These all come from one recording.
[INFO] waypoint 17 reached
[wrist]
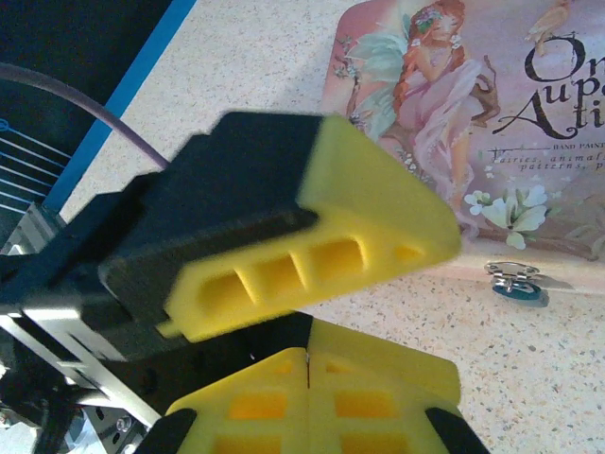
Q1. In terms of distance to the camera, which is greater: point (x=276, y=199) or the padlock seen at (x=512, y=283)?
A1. The padlock seen at (x=512, y=283), by depth.

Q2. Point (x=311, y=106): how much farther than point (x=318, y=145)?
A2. Looks like 29.6 cm.

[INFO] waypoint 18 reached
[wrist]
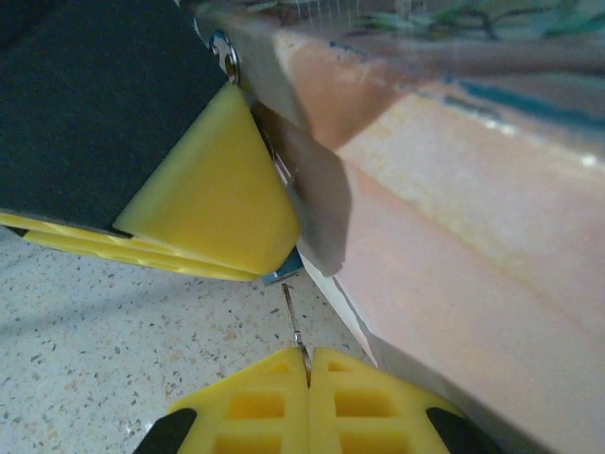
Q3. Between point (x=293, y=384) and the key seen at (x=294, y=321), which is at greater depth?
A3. The key seen at (x=294, y=321) is further away.

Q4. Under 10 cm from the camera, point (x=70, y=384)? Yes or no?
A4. No.

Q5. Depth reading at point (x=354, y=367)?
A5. Point (x=354, y=367) sits about 7.9 cm away.

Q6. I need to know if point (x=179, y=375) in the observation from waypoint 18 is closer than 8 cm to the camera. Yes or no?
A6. No.

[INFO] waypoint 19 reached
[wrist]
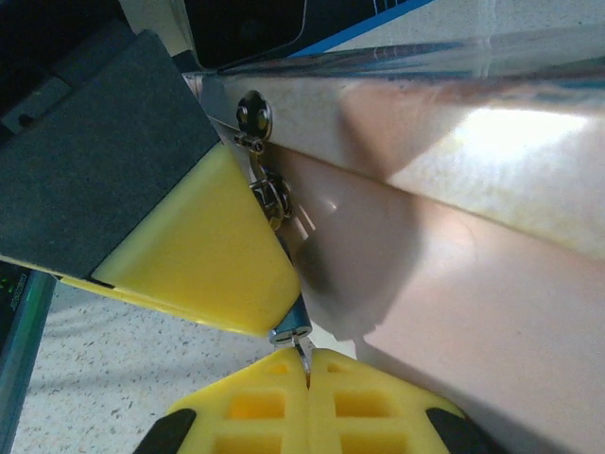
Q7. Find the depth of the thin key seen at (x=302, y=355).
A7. Roughly 8.6 cm from the viewpoint.

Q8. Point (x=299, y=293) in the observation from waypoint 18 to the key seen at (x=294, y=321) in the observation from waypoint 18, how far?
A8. Estimated: 1.4 cm.

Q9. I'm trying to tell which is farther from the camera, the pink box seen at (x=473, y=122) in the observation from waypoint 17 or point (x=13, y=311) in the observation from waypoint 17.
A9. That's the pink box seen at (x=473, y=122) in the observation from waypoint 17.

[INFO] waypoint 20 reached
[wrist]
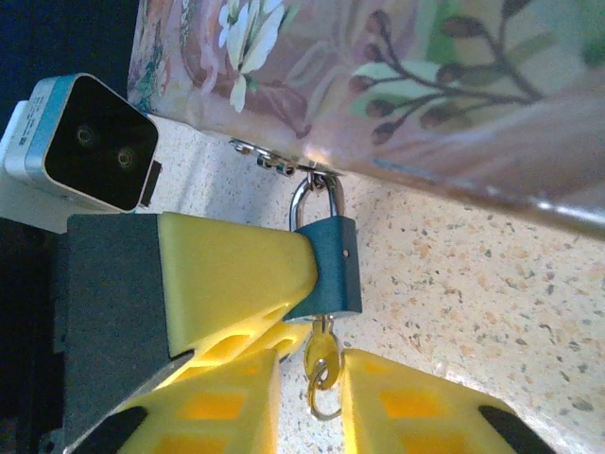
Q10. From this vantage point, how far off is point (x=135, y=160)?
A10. 15.5 cm.

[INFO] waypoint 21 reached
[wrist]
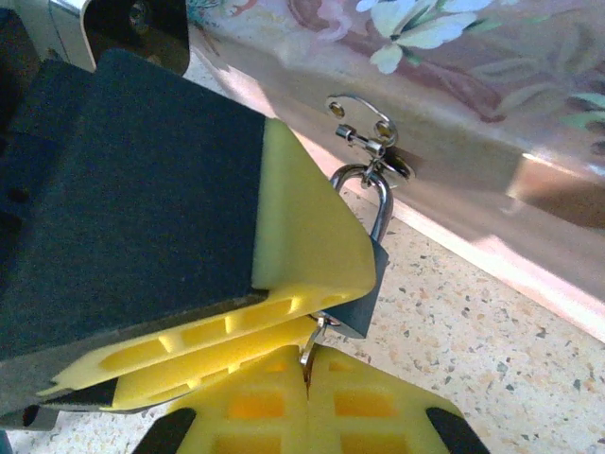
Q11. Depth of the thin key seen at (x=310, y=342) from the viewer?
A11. Depth: 9.2 cm.

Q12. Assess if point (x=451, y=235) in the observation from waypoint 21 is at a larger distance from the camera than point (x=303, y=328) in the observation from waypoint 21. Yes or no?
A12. Yes.

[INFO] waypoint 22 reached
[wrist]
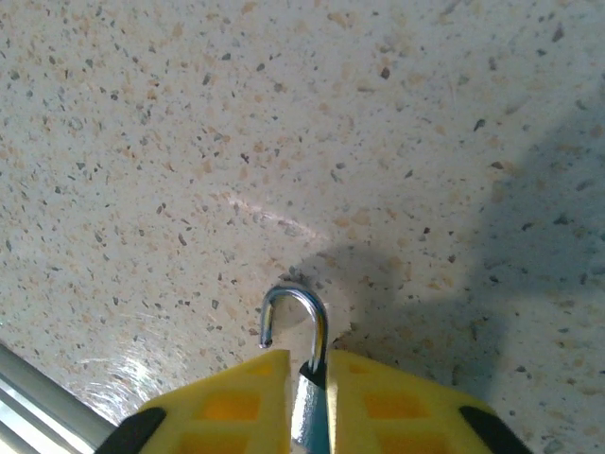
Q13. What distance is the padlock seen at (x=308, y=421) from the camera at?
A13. Estimated at 10.0 cm.

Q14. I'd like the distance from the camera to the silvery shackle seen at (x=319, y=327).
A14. The depth is 10.0 cm.

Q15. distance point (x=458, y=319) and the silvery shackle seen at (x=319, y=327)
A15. It comes to 3.5 cm.

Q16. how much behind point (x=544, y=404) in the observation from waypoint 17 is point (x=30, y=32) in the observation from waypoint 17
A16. 26.7 cm.

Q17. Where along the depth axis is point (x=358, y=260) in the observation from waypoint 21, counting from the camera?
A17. About 7.6 cm from the camera.

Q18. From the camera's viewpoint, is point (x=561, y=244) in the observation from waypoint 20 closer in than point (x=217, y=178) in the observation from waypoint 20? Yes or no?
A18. Yes.

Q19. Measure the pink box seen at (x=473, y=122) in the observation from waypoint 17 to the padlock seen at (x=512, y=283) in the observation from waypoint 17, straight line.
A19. 8.9 cm or so.

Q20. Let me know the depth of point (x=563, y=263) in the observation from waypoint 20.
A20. Around 10.5 cm.

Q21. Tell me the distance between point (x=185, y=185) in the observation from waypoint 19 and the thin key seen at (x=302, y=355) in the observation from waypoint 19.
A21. I get 4.6 cm.

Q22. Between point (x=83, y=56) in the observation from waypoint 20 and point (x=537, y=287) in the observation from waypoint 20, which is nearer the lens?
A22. That's point (x=537, y=287) in the observation from waypoint 20.

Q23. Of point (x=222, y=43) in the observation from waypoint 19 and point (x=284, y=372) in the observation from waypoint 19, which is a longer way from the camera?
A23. Point (x=222, y=43) in the observation from waypoint 19 is the farther one.

